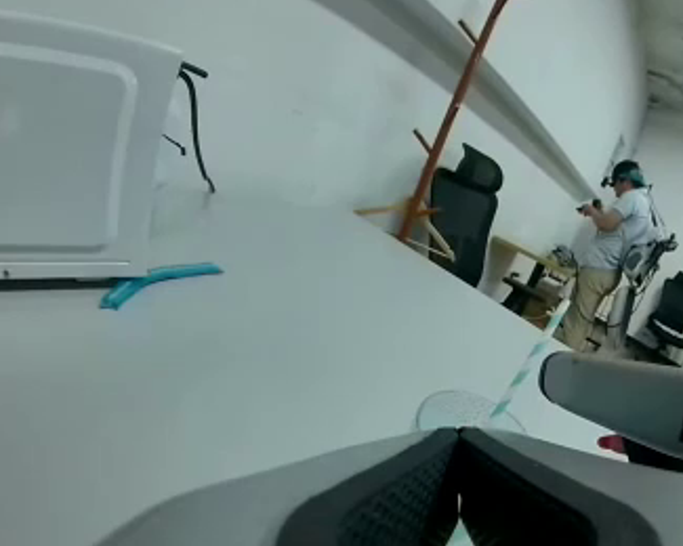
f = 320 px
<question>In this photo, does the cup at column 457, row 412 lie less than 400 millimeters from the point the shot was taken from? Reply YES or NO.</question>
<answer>YES</answer>
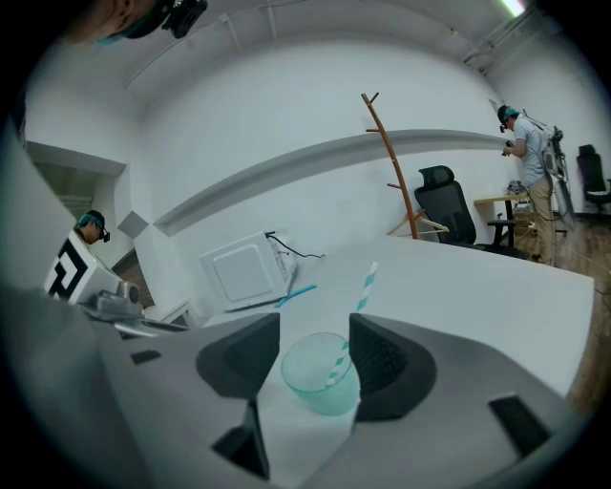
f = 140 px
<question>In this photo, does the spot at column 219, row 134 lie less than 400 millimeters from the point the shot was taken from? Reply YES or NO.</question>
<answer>NO</answer>
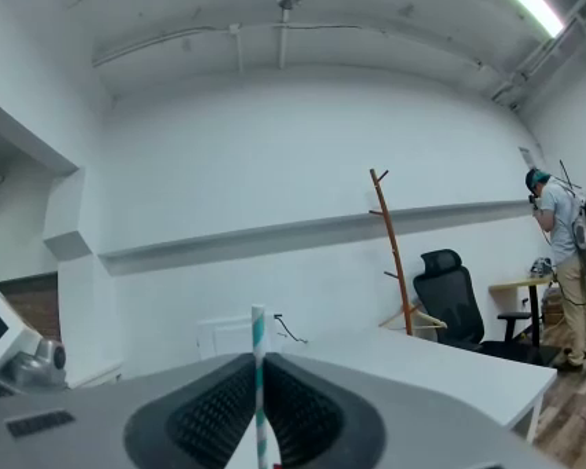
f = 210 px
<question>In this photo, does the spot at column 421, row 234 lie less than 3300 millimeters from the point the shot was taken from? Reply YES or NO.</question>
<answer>YES</answer>
